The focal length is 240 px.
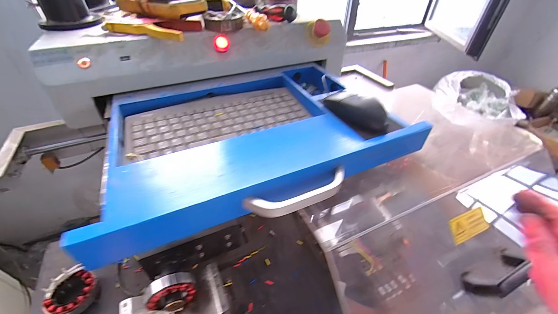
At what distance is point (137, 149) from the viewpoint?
0.351 metres

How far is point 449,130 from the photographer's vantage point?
1355mm

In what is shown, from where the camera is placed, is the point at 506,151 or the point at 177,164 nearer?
the point at 177,164

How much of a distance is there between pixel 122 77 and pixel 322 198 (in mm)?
393

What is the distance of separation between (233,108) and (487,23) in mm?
1314

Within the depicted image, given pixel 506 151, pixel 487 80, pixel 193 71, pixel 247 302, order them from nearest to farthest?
pixel 193 71
pixel 247 302
pixel 506 151
pixel 487 80

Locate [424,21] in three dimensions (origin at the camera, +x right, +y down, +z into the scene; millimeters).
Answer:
(932, -866, 1559)

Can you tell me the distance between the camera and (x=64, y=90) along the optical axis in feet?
1.284

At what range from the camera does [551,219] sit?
0.884ft

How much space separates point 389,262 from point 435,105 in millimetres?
1345

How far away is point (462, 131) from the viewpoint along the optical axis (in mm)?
1297

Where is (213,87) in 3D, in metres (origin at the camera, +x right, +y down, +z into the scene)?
(-0.127, -0.134, 0.472)

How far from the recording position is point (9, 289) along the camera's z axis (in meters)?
0.992

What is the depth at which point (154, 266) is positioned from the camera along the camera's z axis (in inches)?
18.52

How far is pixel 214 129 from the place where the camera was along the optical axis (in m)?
0.390

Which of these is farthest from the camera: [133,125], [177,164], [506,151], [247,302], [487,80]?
[487,80]

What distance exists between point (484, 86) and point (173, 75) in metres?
1.653

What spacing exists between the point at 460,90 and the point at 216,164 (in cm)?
163.2

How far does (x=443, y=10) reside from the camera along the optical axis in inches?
54.36

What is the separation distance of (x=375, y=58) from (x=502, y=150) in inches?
32.11

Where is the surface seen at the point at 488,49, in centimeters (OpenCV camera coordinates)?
(174.5, -89.2, 202.5)

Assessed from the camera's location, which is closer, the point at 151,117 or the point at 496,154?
the point at 151,117

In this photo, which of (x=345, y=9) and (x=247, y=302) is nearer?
(x=247, y=302)
